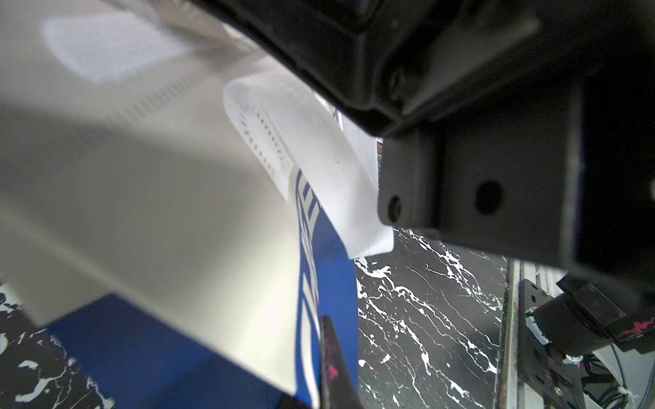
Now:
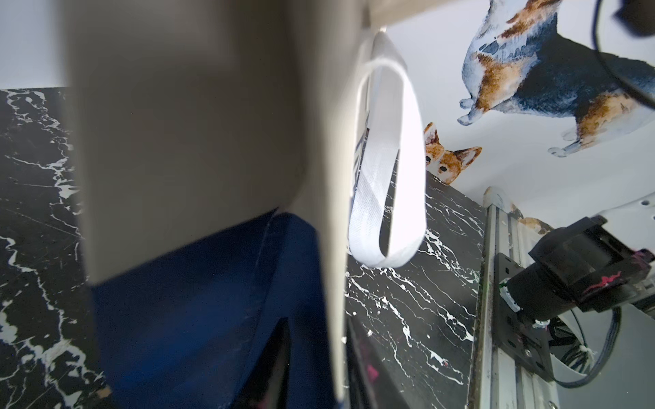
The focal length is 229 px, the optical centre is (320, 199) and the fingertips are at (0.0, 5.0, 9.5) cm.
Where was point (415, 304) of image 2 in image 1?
[434, 329]
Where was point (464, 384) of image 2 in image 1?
out of view
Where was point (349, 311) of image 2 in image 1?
[366, 332]
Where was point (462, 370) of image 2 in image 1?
[484, 404]
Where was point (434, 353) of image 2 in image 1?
[454, 383]
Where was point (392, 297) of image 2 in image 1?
[410, 321]
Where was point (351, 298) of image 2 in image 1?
[369, 319]
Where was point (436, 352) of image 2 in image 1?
[457, 383]
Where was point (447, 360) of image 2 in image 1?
[468, 392]
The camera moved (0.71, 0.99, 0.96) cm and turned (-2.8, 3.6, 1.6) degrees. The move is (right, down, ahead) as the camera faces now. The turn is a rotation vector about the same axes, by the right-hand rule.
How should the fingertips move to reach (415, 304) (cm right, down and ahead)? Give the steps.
Same point in image 1: (434, 329)
Lens distortion: small
With the camera's turn undone = (434, 329) rotated by (2.8, -3.6, -1.6) degrees = (417, 308)
Disparity in y = 308 − 304 = 4 px, too small to triangulate
Depth ≈ 30.5 cm
Right of the camera ≈ 12.7 cm
Down from the camera ≈ 13.1 cm
Offset = (right, down, depth) − fingertips = (12.7, 13.1, 30.5) − (0.0, 5.0, 9.5) = (12.7, 8.1, 21.0) cm
Between the fingers? no
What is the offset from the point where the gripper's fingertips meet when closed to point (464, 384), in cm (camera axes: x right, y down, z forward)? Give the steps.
Same point in image 1: out of view, so can't triangulate
Depth ≈ 25.3 cm
Right of the camera ≈ 15.9 cm
Down from the camera ≈ 19.2 cm
Offset = (right, down, depth) − fingertips = (15.9, 19.2, 25.3) − (0.0, 5.0, 9.5) = (15.9, 14.2, 15.8) cm
Between the fingers? no
